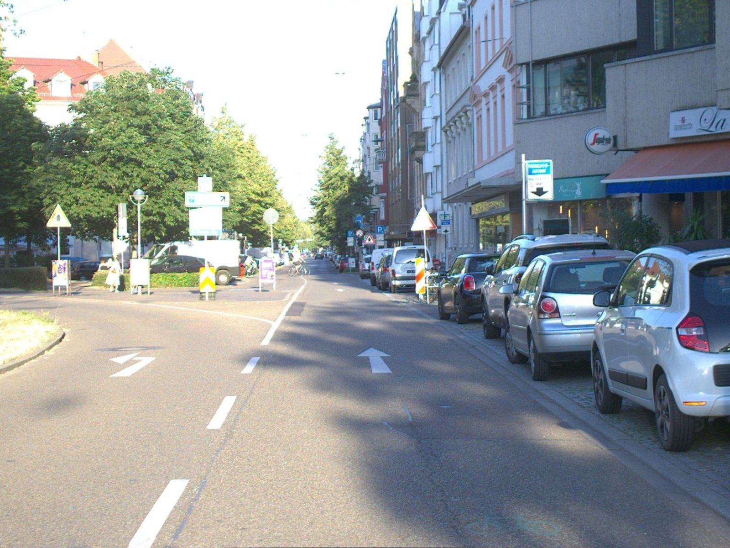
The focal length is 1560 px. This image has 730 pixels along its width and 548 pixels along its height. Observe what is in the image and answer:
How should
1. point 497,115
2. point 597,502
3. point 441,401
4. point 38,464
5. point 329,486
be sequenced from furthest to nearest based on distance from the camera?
1. point 497,115
2. point 441,401
3. point 38,464
4. point 329,486
5. point 597,502

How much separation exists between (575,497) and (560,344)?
7.59 m

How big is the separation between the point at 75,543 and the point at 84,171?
205ft

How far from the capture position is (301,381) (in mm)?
18952

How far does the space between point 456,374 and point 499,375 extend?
22.2 inches

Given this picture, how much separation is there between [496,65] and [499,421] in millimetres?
53649

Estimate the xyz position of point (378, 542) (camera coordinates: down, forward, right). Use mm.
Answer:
(1446, 8476, 71)

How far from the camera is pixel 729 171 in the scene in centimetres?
3207

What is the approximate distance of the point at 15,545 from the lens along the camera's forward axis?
8300mm

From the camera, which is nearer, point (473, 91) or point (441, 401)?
point (441, 401)

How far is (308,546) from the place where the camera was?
836cm

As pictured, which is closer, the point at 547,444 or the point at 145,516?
the point at 145,516

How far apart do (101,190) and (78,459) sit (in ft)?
196

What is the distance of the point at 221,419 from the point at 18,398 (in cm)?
353

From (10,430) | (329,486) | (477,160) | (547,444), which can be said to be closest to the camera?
(329,486)

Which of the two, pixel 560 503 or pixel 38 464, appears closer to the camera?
pixel 560 503

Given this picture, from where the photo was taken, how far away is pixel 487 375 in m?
19.7

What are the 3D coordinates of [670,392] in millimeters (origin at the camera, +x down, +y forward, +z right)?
(897, 11966, 2330)

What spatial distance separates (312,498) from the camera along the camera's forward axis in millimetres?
10021

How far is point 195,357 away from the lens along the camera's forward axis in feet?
77.8

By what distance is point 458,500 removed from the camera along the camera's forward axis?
9.93 metres

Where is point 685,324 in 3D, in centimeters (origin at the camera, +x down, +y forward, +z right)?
(38, 1186, 242)

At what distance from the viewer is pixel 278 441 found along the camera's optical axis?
42.9 feet
